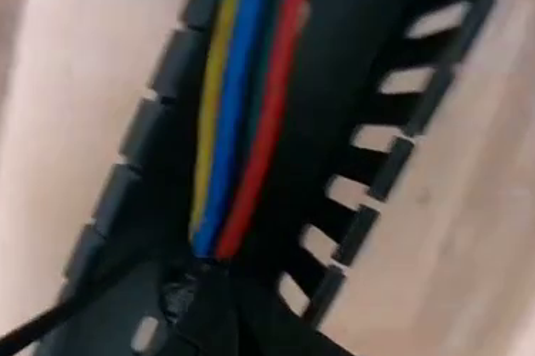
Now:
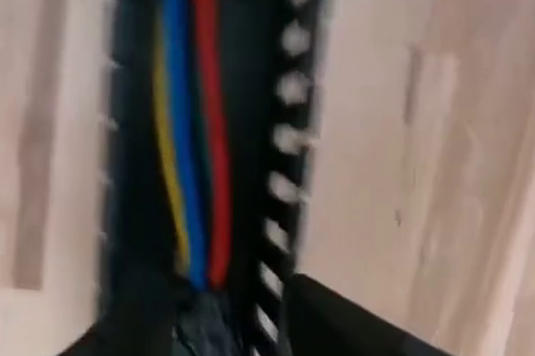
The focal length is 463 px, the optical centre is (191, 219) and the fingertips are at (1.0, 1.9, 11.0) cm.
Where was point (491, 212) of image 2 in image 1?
out of view
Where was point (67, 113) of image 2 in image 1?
[39, 11]
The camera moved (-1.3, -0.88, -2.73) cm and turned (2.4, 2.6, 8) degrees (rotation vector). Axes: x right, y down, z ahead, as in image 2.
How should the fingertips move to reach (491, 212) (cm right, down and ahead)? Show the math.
Match in image 1: out of view, so can't triangulate
Estimated depth ≈ 16.8 cm
Right of the camera = (x − centre x) × depth ÷ focal length = (491 − 191) × 16.8 ÷ 463 = 10.9 cm
Down from the camera = (y − centre y) × depth ÷ focal length = (212 − 219) × 16.8 ÷ 463 = -0.3 cm
Offset = (right, down, depth) − fingertips = (10.9, -0.3, 16.8) − (1.0, 1.9, 11.0) = (9.9, -2.2, 5.8) cm
Is that point where the fingertips would close? no
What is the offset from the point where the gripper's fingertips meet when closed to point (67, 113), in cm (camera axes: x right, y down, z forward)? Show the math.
Match in image 1: (39, 11)
Lens distortion: small
With the camera's turn undone = (39, 11) rotated by (-2.4, -2.6, -8) degrees = (-8, 55)
Shift in x = -8 − 67 = -75 px
Pixels from centre = -8 − 191 = -199 px
Depth = (focal length × move right − pixels from centre × move ahead) ÷ shift = (463 × (-1.3) − (-199) × (-2.73)) ÷ (-75) = (-601.9 − 543.27) ÷ (-75) = -1145.17 ÷ (-75) = 15.3 cm
Right of the camera = (x − centre x) × depth ÷ focal length = (67 − 191) × 15.3 ÷ 463 = -4.1 cm
Down from the camera = (y − centre y) × depth ÷ focal length = (113 − 219) × 15.3 ÷ 463 = -3.5 cm
Offset = (right, down, depth) − fingertips = (-4.1, -3.5, 15.3) − (1.0, 1.9, 11.0) = (-5.1, -5.4, 4.3) cm
Is that point where the fingertips would close? no
